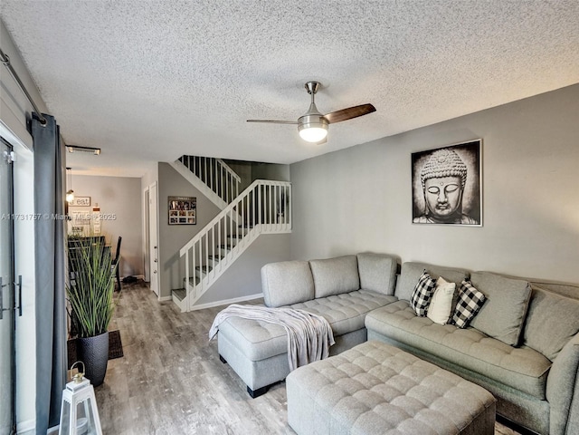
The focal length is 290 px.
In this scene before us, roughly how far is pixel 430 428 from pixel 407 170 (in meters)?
2.88

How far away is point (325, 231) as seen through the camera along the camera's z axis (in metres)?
5.03

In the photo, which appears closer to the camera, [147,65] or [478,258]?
[147,65]

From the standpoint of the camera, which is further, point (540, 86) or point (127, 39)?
point (540, 86)

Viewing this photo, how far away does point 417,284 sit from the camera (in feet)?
10.3

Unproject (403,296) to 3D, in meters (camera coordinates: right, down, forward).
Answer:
(1.34, 0.93, 3.38)

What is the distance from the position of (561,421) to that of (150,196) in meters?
6.43

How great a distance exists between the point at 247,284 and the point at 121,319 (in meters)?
2.01

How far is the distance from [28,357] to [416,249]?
12.5ft

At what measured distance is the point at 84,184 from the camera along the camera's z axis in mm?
6707

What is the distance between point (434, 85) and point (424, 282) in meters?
1.86

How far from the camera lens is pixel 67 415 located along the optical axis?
5.95 ft

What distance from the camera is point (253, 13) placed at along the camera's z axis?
1446 mm

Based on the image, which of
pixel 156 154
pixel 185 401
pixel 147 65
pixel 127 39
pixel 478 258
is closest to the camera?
pixel 127 39

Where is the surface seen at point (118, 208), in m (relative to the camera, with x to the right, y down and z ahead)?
(-4.16, -0.21, 7.02)

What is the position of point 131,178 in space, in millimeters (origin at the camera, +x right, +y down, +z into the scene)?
(-3953, -986, 7242)

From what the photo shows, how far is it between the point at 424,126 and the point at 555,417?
2.85 meters

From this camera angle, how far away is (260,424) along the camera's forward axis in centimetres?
211

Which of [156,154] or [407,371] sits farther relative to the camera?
[156,154]

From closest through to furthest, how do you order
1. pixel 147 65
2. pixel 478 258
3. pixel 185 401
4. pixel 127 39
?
1. pixel 127 39
2. pixel 147 65
3. pixel 185 401
4. pixel 478 258

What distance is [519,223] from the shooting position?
2695 mm

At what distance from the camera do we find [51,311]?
1981mm

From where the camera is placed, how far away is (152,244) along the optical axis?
5.97 meters
